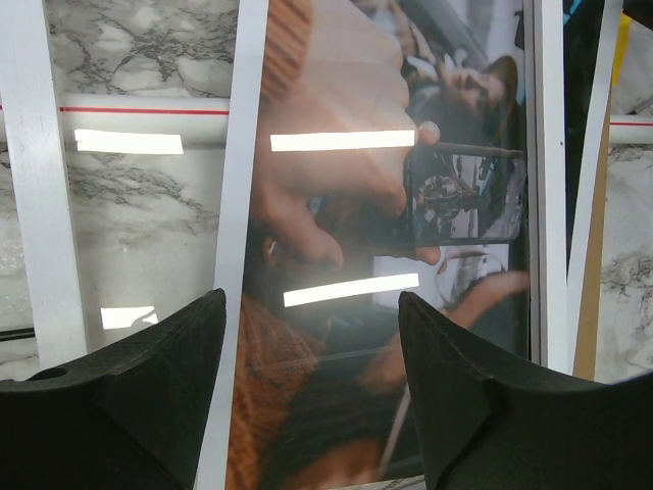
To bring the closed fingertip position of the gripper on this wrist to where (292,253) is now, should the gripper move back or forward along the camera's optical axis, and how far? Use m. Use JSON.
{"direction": "forward", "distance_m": 0.095}

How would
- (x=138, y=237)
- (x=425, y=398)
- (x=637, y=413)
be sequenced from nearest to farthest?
1. (x=637, y=413)
2. (x=425, y=398)
3. (x=138, y=237)

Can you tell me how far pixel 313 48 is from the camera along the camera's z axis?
0.787 feet

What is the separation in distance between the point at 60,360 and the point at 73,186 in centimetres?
9.7

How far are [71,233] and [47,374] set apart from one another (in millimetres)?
134

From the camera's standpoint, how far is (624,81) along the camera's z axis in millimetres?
385

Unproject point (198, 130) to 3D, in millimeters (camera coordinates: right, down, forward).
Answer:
(-75, -68, 226)

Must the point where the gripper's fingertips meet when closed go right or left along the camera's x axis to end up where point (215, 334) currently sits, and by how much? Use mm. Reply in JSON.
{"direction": "left", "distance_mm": 32}

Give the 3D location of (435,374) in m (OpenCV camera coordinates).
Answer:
(0.026, 0.030, 0.098)

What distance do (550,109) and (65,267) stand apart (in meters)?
0.316

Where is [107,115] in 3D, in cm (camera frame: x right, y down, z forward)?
(-11.6, -7.0, 20.7)

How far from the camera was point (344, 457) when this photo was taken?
0.267 meters

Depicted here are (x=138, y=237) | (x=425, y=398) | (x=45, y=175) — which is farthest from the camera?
(x=138, y=237)

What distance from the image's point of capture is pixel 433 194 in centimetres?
27.7

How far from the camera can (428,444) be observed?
0.347ft

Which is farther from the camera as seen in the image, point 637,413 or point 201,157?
point 201,157

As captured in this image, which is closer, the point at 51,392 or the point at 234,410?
the point at 51,392

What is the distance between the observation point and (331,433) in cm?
26.2

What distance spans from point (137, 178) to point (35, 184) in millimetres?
62

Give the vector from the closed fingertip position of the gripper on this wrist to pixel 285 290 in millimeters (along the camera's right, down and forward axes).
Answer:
(-21, 6, 95)

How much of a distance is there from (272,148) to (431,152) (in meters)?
0.110

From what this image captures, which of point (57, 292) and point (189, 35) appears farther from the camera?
point (189, 35)

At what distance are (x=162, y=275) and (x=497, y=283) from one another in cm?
23.7

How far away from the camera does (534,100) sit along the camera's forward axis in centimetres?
28.9

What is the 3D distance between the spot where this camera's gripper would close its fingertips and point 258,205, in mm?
103

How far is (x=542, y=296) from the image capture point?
300 millimetres

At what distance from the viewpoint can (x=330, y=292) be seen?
0.255 metres
